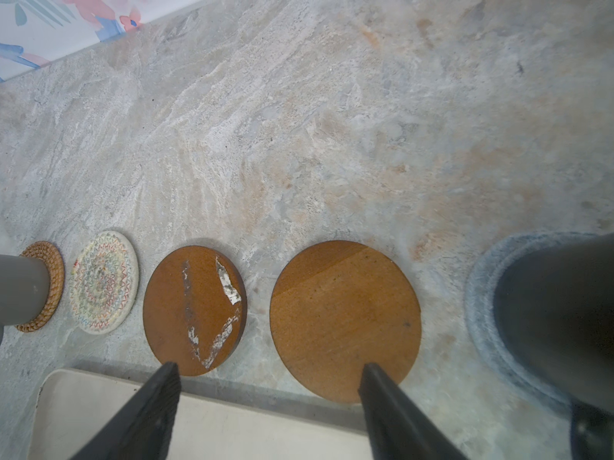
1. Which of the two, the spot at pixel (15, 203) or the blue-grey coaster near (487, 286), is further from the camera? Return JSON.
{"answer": "spot at pixel (15, 203)"}
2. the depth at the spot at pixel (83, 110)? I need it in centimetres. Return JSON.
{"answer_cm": 32.5}
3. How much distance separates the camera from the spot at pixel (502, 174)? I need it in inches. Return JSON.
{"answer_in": 8.1}
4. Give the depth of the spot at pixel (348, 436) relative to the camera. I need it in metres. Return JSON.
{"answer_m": 0.187}
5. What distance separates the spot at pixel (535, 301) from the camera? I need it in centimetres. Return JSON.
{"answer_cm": 14.5}
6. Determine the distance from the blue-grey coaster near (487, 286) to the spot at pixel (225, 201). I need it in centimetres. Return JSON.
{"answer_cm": 21.7}
